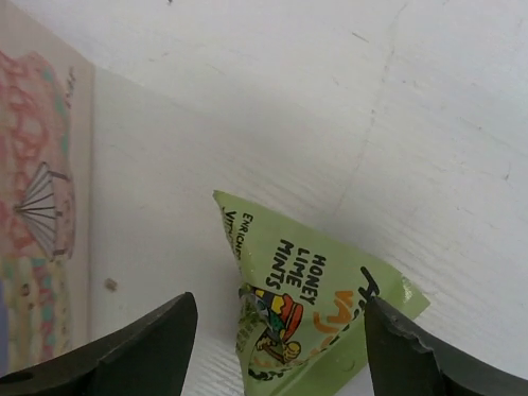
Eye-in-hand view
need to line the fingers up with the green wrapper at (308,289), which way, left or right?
I'd say right.

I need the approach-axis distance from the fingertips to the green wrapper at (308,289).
Approx. 0.4 in.

